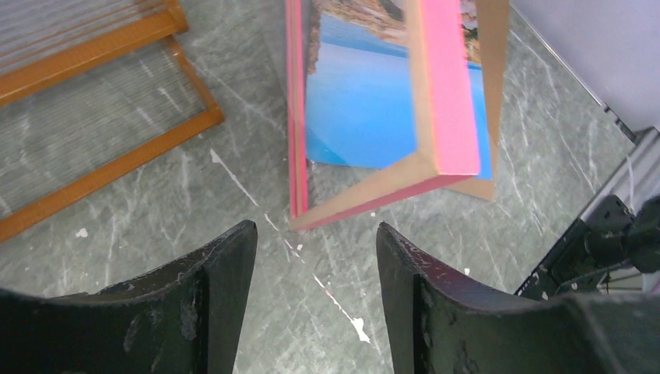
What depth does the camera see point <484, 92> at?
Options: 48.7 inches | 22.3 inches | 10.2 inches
22.3 inches
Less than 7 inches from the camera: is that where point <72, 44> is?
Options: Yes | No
No
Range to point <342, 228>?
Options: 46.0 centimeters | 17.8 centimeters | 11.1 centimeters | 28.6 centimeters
46.0 centimeters
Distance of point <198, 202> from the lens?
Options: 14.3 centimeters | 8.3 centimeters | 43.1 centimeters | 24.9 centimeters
43.1 centimeters
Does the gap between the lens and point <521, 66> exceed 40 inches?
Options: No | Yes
No
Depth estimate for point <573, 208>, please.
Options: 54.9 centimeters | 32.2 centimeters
54.9 centimeters
